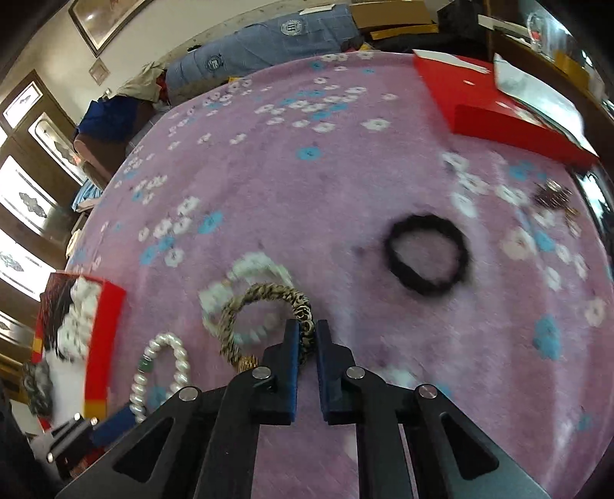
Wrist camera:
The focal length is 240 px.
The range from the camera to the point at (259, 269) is 16 centimeters.
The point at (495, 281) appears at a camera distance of 11 centimeters.
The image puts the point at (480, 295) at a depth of 11 centimeters.
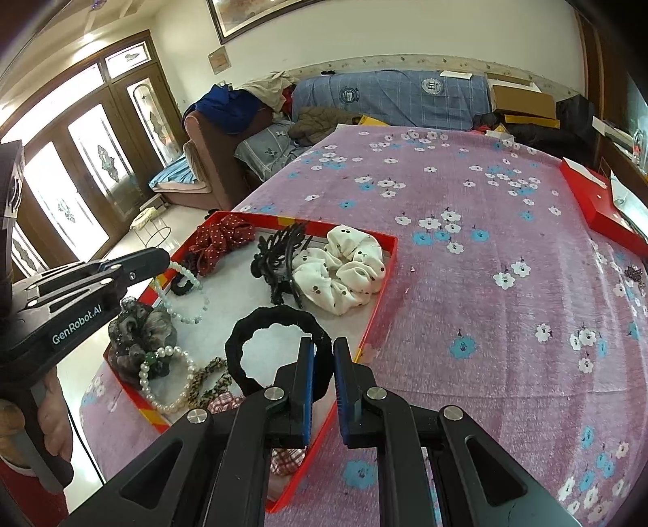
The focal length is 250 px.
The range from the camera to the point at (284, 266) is 23 centimeters.
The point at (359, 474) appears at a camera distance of 14 centimeters.
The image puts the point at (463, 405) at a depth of 15 centimeters.
